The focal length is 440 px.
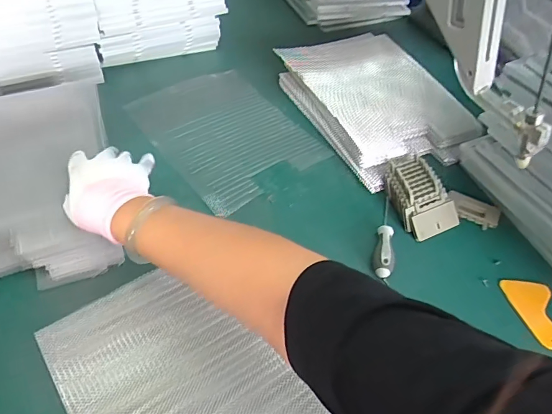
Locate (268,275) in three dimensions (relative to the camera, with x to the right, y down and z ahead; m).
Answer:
(-0.007, 0.059, 0.374)

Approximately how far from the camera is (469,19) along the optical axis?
30.5 cm

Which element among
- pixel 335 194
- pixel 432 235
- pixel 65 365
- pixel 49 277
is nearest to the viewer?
pixel 65 365

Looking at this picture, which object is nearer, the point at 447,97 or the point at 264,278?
the point at 264,278

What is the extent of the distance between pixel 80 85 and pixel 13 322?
0.389m

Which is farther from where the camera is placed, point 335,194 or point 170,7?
point 170,7

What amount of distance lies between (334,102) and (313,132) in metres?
0.066

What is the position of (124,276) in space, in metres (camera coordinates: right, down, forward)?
(-0.203, 0.094, 0.585)

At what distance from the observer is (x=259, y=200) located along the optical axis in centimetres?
71.9

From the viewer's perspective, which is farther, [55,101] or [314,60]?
[314,60]

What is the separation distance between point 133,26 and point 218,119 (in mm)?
242

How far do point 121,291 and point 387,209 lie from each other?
421 millimetres

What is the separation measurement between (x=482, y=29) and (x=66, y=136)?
0.591m

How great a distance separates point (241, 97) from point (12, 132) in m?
0.408

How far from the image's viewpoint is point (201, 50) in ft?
3.156

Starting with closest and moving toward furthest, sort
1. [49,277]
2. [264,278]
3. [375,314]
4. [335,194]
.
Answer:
1. [375,314]
2. [264,278]
3. [49,277]
4. [335,194]

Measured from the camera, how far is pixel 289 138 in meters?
0.795

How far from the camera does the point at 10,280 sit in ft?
1.852

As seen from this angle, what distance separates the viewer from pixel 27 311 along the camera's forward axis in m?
0.544

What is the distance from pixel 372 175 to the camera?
2.409 feet

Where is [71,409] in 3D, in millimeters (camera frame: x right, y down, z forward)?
(-225, 223, 481)

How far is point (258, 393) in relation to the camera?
0.496m

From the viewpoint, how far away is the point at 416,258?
2.244 feet
